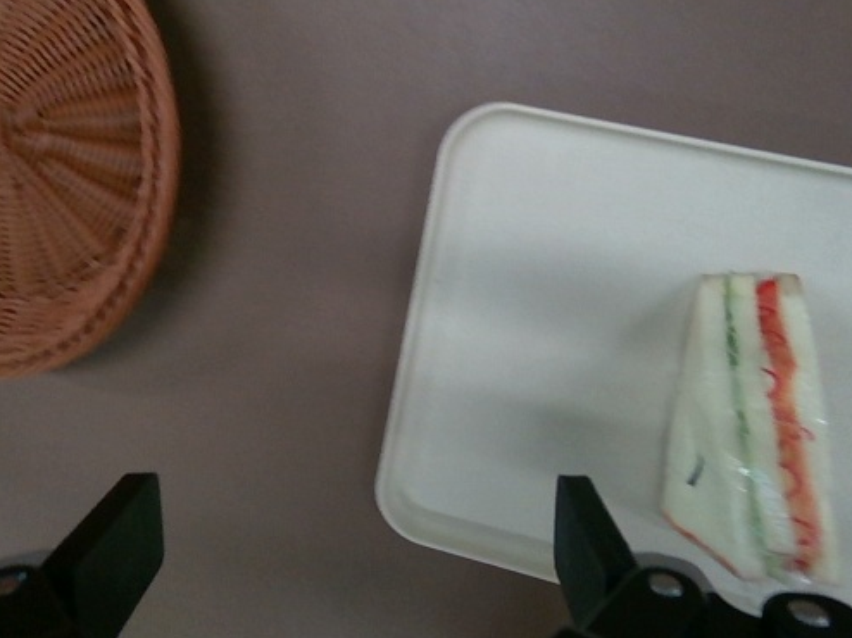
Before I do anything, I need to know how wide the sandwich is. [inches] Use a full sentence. The estimated width of the sandwich is 3.2 inches.
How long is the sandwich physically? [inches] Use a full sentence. The maximum extent of the sandwich is roughly 5.7 inches.
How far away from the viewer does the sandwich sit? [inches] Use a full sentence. The sandwich is at a depth of 12.1 inches.
